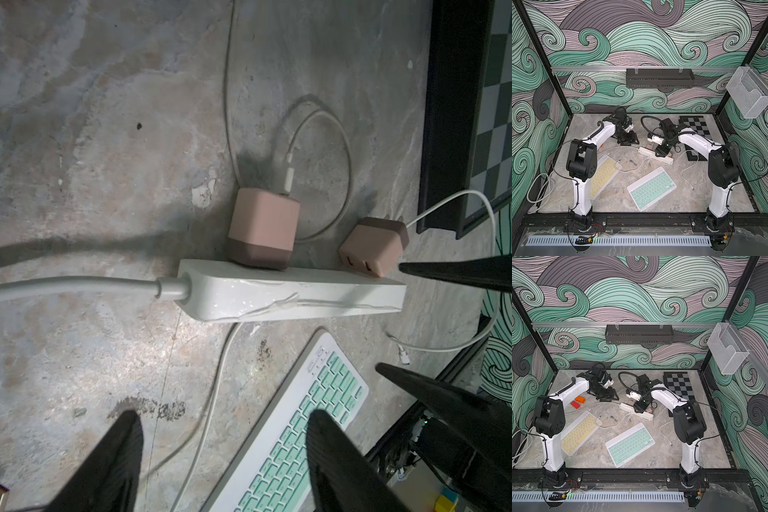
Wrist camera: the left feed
Right now, the white power strip at (283, 293) is four inches from the gripper tips.
